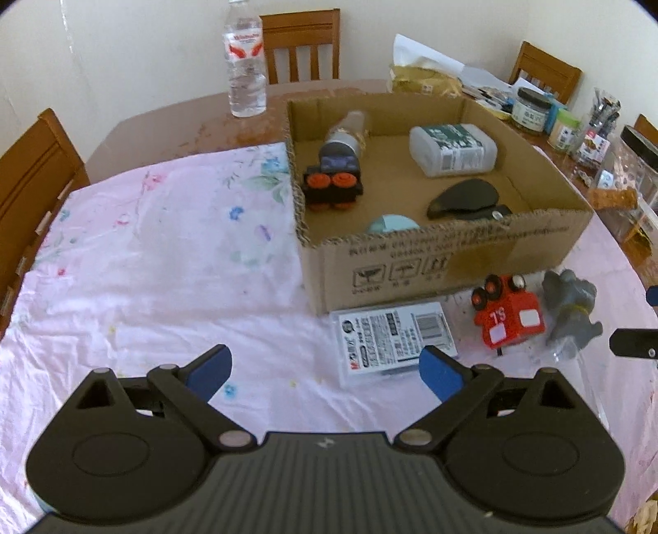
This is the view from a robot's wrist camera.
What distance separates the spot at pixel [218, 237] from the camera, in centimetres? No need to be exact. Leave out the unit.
27
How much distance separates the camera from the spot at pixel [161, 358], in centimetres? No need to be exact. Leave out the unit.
20
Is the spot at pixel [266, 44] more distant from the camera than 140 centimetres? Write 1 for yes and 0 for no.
0
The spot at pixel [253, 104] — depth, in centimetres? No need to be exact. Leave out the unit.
43
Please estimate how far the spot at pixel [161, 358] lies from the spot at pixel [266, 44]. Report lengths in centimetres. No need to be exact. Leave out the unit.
115
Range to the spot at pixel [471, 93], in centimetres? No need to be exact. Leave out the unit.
53
